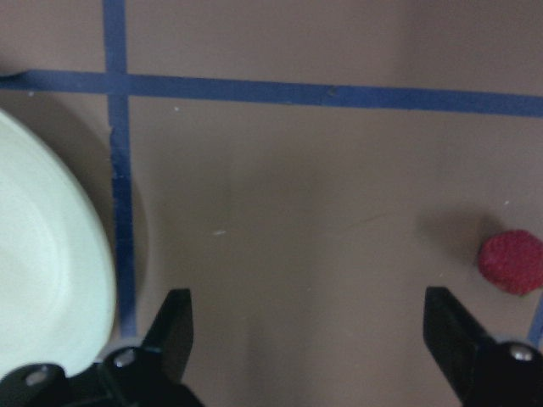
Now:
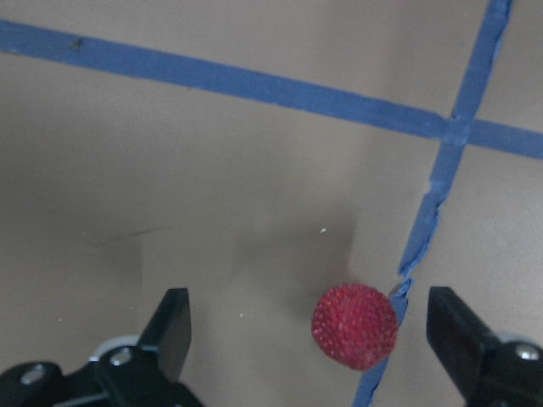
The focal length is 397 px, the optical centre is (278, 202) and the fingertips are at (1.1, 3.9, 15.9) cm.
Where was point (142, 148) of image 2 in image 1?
[375, 158]
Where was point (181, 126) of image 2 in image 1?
[403, 139]
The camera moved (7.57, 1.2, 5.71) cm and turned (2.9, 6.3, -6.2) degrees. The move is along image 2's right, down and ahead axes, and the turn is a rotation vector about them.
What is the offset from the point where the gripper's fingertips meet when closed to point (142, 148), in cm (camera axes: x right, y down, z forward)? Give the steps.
In image 1: (375, 158)
Lens distortion: small
Without the rotation = (375, 158) rotated by (-2.9, -6.3, 6.2) degrees = (333, 187)
Disparity in x = 333 − 142 = 191 px
Pixels from centre = 333 − 278 = 55 px
Depth = (focal length × move right − pixels from centre × move ahead) ÷ disparity = (397 × 7.57 − 55 × 5.71) ÷ 191 = (3005.29 − 314.05) ÷ 191 = 2691.24 ÷ 191 = 14.1 cm
Right of the camera = (x − centre x) × depth ÷ focal length = (142 − 278) × 14.1 ÷ 397 = -4.8 cm
Down from the camera = (y − centre y) × depth ÷ focal length = (148 − 202) × 14.1 ÷ 397 = -1.9 cm
Offset = (right, down, depth) − fingertips = (-4.8, -1.9, 14.1) − (1.1, 3.9, 15.9) = (-5.9, -5.8, -1.8) cm
Is that point where the fingertips would close? no
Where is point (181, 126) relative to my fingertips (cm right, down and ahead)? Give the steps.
In image 1: (403, 139)
Lens distortion: small
Without the rotation = (403, 139) rotated by (-2.9, -6.3, 6.2) degrees = (361, 172)
Disparity in x = 361 − 181 = 180 px
Pixels from centre = 361 − 278 = 83 px
Depth = (focal length × move right − pixels from centre × move ahead) ÷ disparity = (397 × 7.57 − 83 × 5.71) ÷ 180 = (3005.29 − 473.93) ÷ 180 = 2531.36 ÷ 180 = 14.1 cm
Right of the camera = (x − centre x) × depth ÷ focal length = (181 − 278) × 14.1 ÷ 397 = -3.4 cm
Down from the camera = (y − centre y) × depth ÷ focal length = (126 − 202) × 14.1 ÷ 397 = -2.7 cm
Offset = (right, down, depth) − fingertips = (-3.4, -2.7, 14.1) − (1.1, 3.9, 15.9) = (-4.5, -6.6, -1.8) cm
Is that point where the fingertips would close? no
